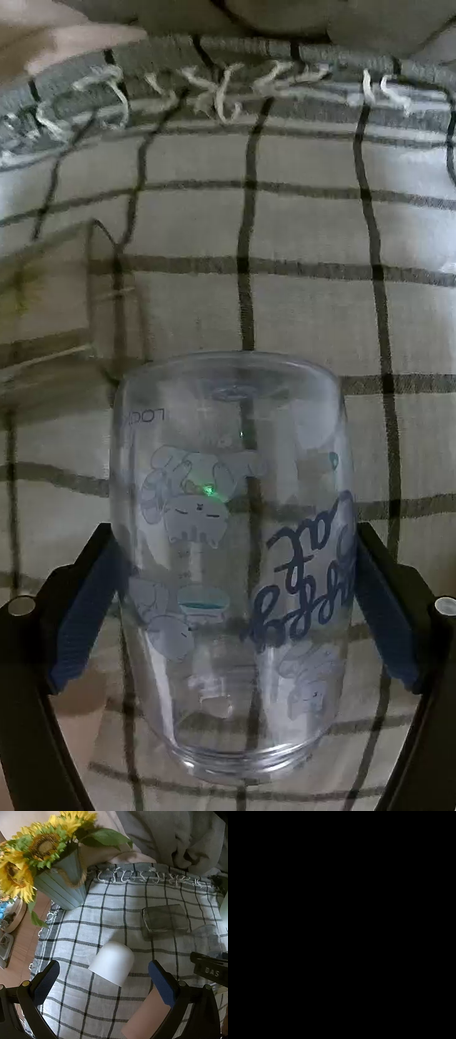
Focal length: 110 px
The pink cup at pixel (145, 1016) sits 0.113 m from the camera.
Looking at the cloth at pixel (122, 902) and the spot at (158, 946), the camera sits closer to the spot at (158, 946).
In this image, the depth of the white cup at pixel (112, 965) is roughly 0.155 m.
